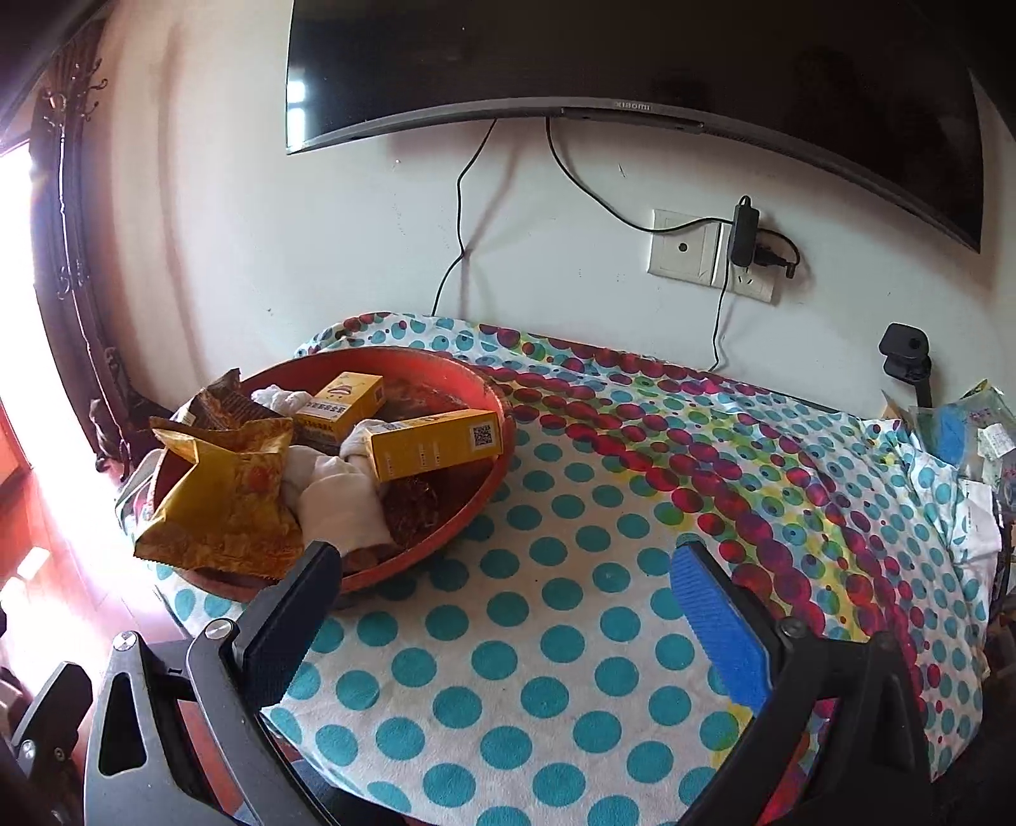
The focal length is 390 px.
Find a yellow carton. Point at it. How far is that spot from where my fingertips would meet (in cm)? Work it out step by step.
Where the fingertips would meet: pixel (509, 539), depth ≈ 12.9 cm
Yellow carton: pixel (428, 443), depth ≈ 25.4 cm
Ahead = object depth - fingertip depth = 25.4 - 12.9 = 12.5 cm
Right of the fingertips ≈ -5.2 cm
Down from the fingertips ≈ -2.9 cm
Total distance = √(ahead² + right² + down²) = √(12.5² + (-5.2)² + (-2.9)²) = 13.8 cm
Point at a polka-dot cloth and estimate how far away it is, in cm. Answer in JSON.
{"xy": [531, 675], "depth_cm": 18.1}
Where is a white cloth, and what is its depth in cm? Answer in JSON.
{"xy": [284, 403], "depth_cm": 33.2}
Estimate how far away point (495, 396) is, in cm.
33.7
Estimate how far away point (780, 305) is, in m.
0.399
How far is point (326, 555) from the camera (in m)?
0.095
